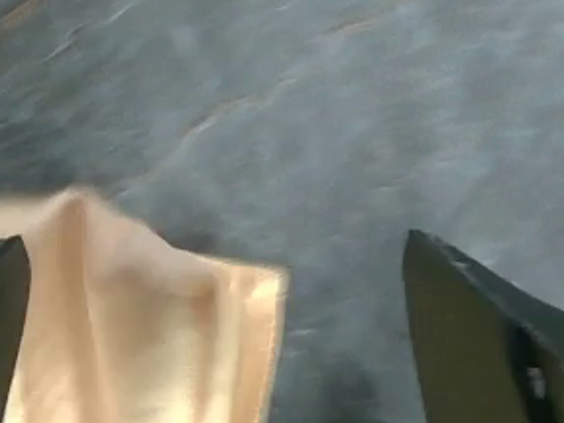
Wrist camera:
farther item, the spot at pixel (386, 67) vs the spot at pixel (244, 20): spot at pixel (386, 67)
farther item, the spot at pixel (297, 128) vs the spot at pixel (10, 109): spot at pixel (297, 128)
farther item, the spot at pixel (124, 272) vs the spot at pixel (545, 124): spot at pixel (545, 124)
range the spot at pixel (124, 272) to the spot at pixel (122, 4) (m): 0.066
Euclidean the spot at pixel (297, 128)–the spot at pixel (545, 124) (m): 0.136
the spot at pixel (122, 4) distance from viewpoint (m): 0.188
